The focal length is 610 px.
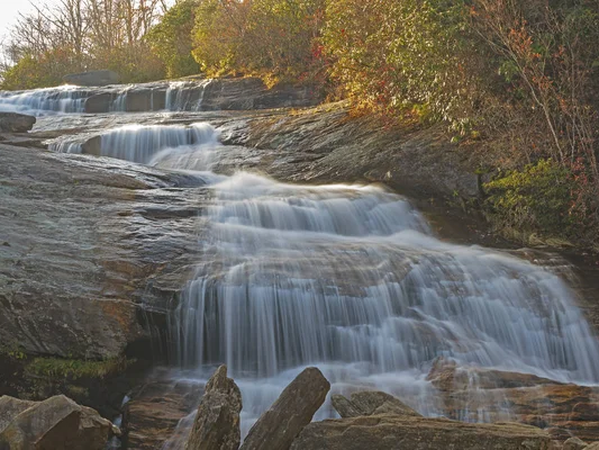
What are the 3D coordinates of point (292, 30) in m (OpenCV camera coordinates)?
(-0.22, -6.38, 20.05)

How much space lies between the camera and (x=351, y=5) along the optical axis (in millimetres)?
14669

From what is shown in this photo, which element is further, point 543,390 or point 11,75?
point 11,75

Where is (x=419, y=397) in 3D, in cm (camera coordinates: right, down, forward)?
(118, 170, 598)

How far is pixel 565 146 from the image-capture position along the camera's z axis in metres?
10.6

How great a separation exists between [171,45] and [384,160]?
18404 millimetres

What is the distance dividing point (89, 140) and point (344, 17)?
6.85 metres

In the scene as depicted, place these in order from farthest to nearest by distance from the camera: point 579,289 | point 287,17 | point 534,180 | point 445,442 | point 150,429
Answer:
1. point 287,17
2. point 534,180
3. point 579,289
4. point 150,429
5. point 445,442

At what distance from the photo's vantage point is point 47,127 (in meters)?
16.3

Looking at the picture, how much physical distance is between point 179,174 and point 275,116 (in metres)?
4.90

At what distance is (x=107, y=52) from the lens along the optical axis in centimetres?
3218

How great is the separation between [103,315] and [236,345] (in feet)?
4.88

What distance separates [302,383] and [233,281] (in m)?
3.16

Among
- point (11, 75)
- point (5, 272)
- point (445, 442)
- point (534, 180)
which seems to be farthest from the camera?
point (11, 75)

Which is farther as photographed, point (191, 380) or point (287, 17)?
point (287, 17)

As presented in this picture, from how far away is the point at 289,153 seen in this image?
45.4ft

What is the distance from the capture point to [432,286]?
26.0 feet

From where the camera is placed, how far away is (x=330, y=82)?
18.9 metres

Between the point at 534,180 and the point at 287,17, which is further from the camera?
the point at 287,17

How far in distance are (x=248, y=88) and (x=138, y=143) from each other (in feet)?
20.8

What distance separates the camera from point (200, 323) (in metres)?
6.90

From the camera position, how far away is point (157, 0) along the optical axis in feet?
119

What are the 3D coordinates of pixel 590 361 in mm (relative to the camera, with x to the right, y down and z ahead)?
(3423, 1606, 7155)
